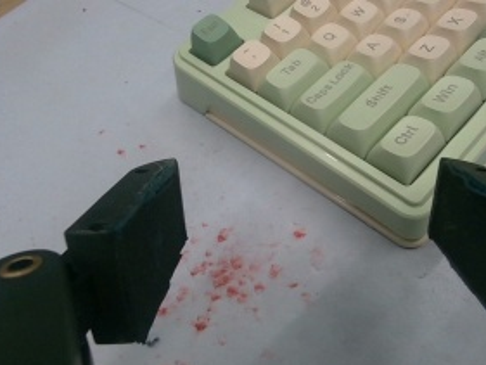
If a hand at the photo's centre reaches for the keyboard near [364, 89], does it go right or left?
Right.
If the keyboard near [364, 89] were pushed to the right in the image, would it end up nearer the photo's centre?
No.
